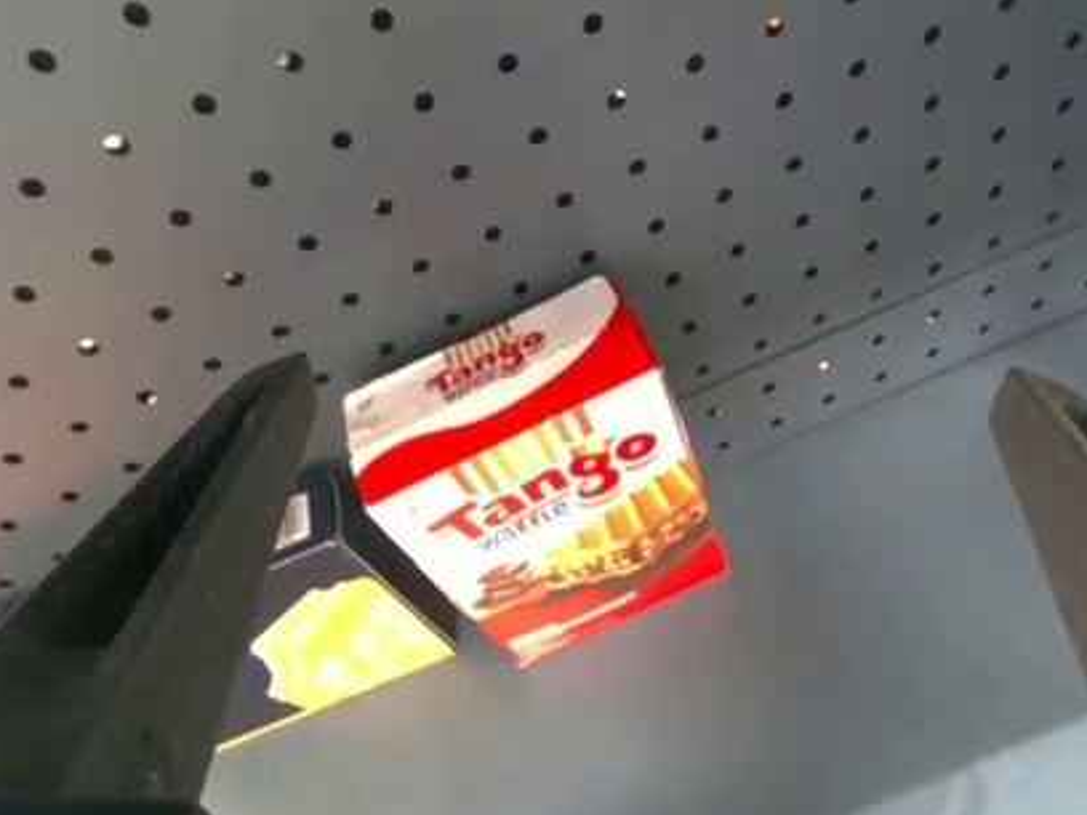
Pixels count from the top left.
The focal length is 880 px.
The red wafer box is approximately 3.9 inches in width.
